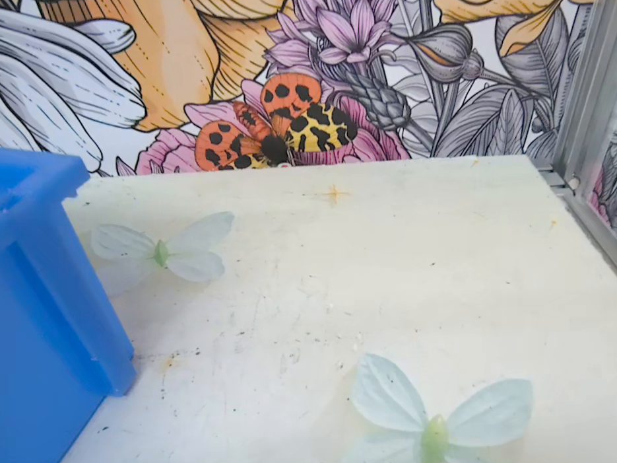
distance camera the spot at column 470, row 123
Answer in centimetres. Tell me briefly.
Roughly 44.5 cm.
What's the distance between the spot at column 102, row 325 and the spot at column 381, row 355, in centimetres? Tell me briefly.
Somewhere around 14.6 cm.
Distance between the spot at column 100, row 176 and the spot at column 470, row 123 please
Answer in centimetres. Tell me briefly.
About 35.8 cm.
farther from camera: the spot at column 102, row 325 or the spot at column 317, row 93? Tell me briefly.
I'd go with the spot at column 317, row 93.
